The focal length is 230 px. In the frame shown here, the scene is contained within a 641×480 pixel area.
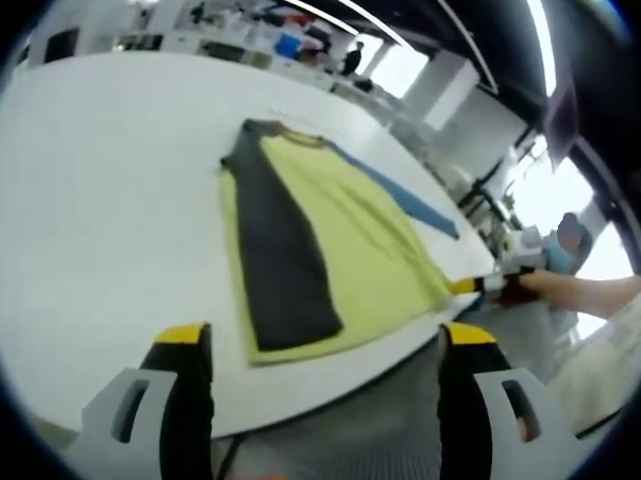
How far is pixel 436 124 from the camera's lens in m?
3.66

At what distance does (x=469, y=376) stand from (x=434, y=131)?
4.17 meters

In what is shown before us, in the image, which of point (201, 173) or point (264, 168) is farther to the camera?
point (264, 168)

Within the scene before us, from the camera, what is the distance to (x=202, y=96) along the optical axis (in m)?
0.39

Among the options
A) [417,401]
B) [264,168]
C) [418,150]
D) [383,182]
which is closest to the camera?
[417,401]

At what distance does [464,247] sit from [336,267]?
19.04 inches

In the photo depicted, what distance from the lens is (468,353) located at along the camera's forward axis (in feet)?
0.24

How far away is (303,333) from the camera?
189 mm

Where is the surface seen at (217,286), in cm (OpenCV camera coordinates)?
(-9.1, 4.2, 18.3)

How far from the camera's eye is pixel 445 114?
349.7 centimetres

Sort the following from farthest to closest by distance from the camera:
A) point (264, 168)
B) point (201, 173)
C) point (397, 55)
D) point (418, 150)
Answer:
point (397, 55) → point (418, 150) → point (264, 168) → point (201, 173)

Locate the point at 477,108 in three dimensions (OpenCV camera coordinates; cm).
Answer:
(348.2, -286.0, 344.7)

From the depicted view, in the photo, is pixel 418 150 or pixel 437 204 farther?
pixel 418 150

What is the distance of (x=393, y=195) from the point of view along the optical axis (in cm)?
50.0

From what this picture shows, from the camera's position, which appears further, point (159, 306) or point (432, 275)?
point (432, 275)

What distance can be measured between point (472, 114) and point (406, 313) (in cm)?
543.7

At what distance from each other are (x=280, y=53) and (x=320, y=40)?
120.53 inches

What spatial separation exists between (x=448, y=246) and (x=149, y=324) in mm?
575

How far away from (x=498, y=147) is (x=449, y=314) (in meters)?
4.97

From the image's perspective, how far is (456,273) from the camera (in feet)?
1.40

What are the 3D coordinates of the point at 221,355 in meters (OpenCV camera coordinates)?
(-0.077, 0.091, 0.148)

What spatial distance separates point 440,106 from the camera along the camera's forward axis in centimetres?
330.5

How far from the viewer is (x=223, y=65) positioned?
2.107 ft
